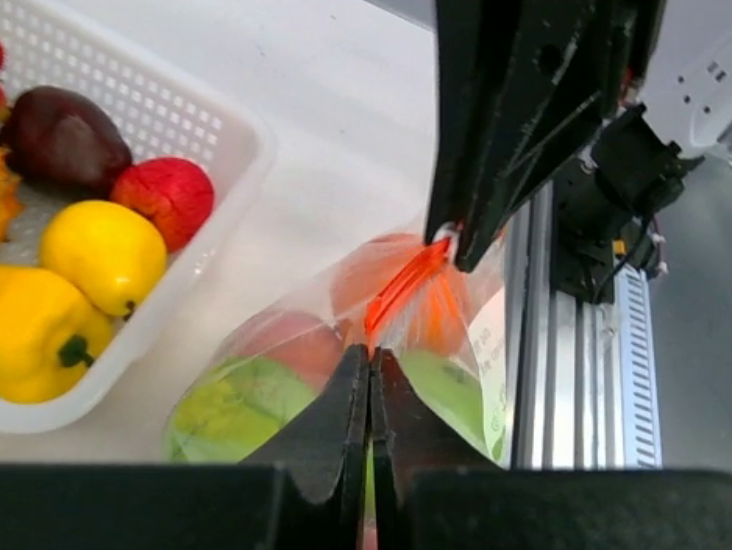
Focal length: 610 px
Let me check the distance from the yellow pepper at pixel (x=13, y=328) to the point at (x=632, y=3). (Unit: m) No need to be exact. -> approx 0.33 m
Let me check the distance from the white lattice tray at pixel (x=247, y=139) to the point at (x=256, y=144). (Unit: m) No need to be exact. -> approx 0.01 m
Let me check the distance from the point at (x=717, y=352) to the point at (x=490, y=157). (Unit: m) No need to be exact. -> approx 0.54 m
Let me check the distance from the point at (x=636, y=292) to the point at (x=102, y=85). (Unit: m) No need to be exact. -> approx 0.53 m
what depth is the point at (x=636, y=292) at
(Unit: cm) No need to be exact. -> I'd say 63 cm.
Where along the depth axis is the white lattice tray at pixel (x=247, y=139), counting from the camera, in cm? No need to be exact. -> Maybe 43 cm.
